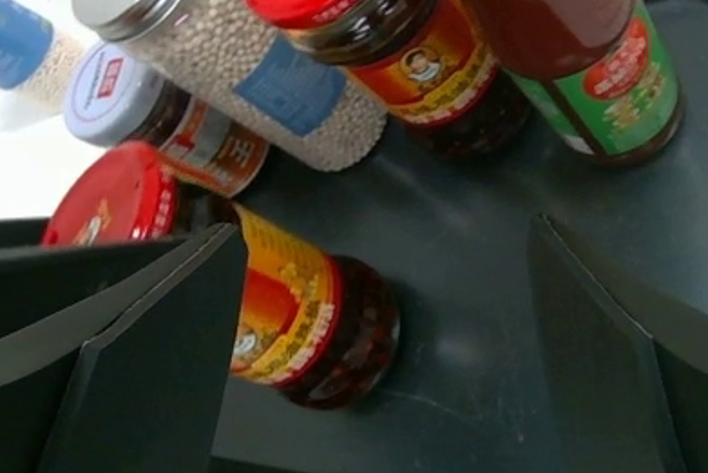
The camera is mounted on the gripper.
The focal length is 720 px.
Operator: In this wrist-cam shot, is the black tray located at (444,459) right of the fingers?
a. Yes b. No
Robot: a.
Operator: By how much, and which way, is the short white-lidded jar located at (122,100) off to the side of the gripper?
a. 12.6 centimeters left b. 12.6 centimeters right
Robot: a.
Operator: Guess how far the black tray is from the lens.
a. 56.7 centimeters b. 28.3 centimeters c. 14.1 centimeters
Robot: b.
Operator: Does the TCP fall short of the short white-lidded jar located at (122,100) after 30 centimeters along its heading?
a. Yes b. No
Robot: b.
